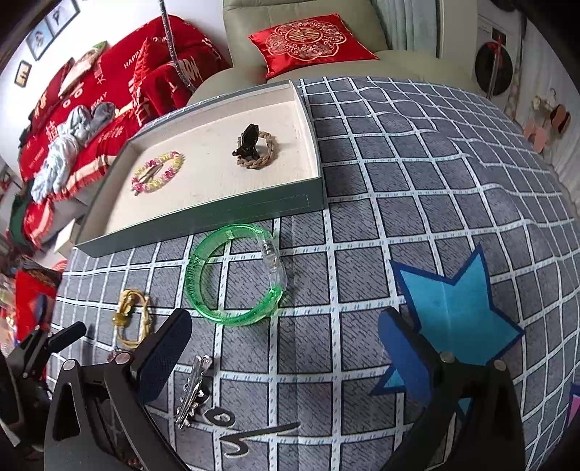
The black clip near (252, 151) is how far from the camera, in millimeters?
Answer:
about 201 millimeters
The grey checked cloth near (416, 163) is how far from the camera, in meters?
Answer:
about 0.177 meters
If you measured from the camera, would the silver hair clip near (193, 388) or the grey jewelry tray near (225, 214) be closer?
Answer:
the silver hair clip
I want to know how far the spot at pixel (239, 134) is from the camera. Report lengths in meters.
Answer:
about 0.247 meters
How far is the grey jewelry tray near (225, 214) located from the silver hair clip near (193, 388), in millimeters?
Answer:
about 131 millimeters
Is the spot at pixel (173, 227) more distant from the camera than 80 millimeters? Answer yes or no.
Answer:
yes
